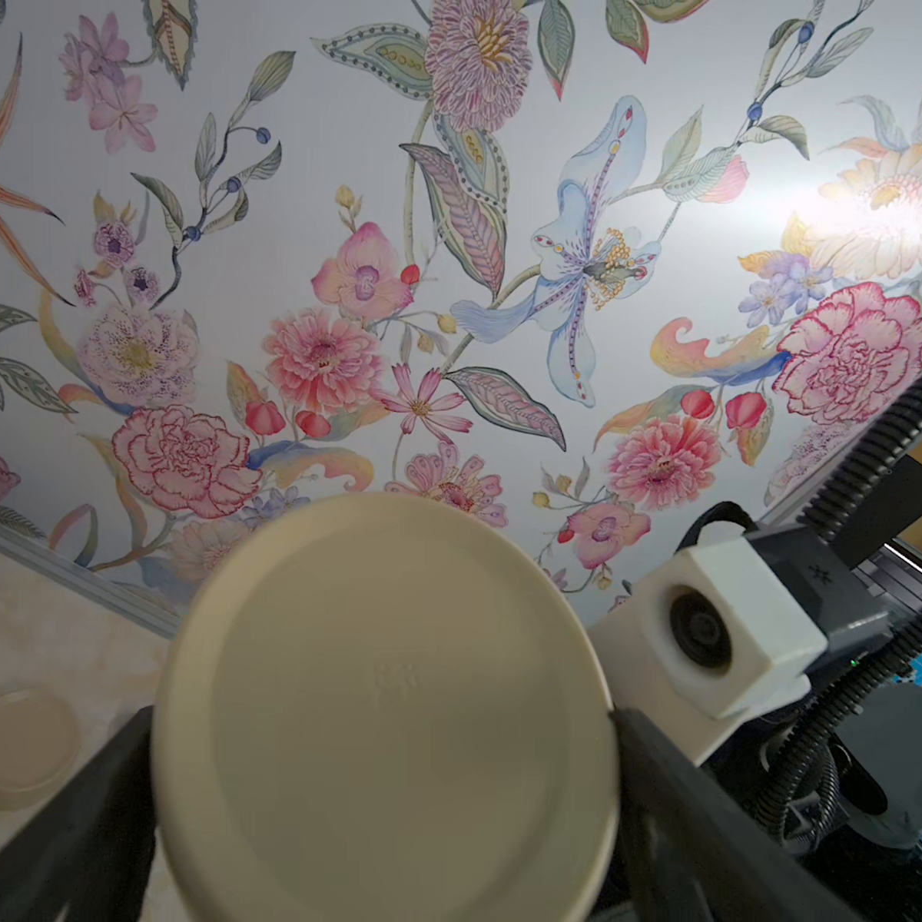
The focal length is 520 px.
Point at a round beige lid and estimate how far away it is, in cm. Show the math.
Pixel: (385, 757)
Edge pixels: (157, 708), (608, 708)
Span in the image = 608 − 157 = 451 px
True span ≈ 7.4 cm
Depth = focal length × true span / span in the image = 520 × 7.4 / 451 = 8.5 cm
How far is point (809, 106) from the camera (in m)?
0.462
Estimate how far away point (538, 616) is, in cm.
9.6
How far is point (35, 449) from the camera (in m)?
0.568
